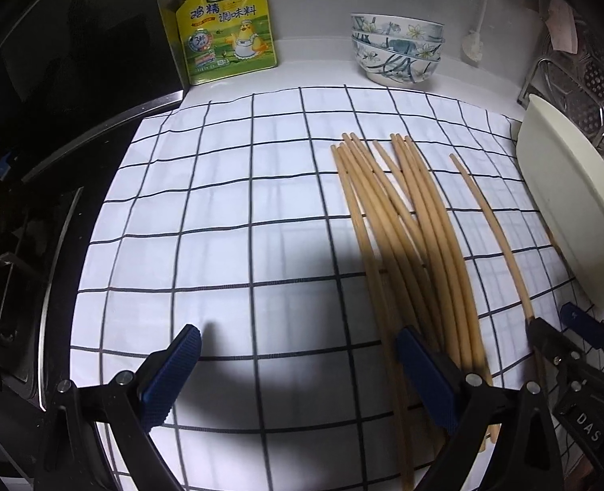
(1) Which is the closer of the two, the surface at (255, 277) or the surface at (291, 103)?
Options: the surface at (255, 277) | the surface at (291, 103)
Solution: the surface at (255, 277)
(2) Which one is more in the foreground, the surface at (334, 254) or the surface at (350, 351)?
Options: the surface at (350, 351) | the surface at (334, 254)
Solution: the surface at (350, 351)
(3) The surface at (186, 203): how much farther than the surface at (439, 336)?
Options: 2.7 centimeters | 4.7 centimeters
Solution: 4.7 centimeters
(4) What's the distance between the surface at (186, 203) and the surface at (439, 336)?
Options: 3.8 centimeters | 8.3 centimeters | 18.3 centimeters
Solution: 18.3 centimeters
